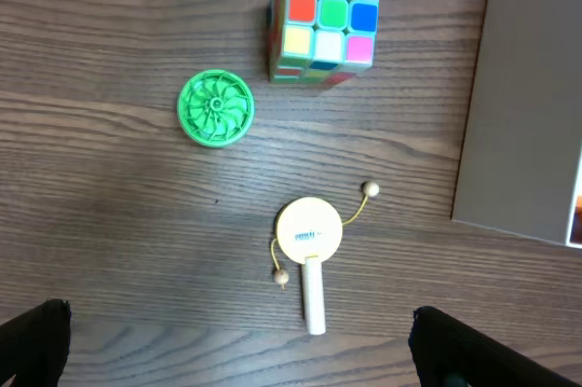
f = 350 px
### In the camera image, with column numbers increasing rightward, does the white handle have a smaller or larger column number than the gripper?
larger

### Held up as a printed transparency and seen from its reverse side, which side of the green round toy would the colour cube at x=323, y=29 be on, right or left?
left

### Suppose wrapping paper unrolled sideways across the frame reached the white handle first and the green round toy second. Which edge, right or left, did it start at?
right

